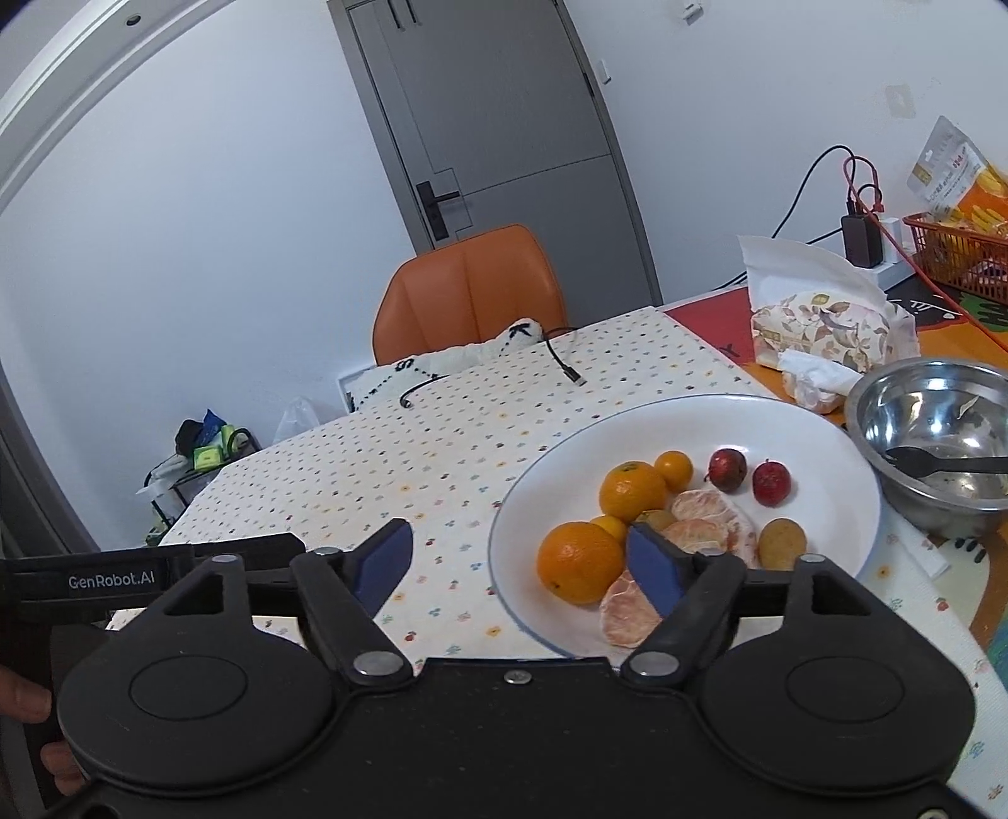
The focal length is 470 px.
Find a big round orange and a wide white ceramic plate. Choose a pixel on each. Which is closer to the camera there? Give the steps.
Big round orange: at (580, 570), depth ≈ 21.2 cm
Wide white ceramic plate: at (548, 478), depth ≈ 29.5 cm
Compare the depths: 21.2 < 29.5
Closer to the camera: big round orange
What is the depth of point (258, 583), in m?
0.077
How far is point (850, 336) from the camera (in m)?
0.285
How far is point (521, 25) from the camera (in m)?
1.375
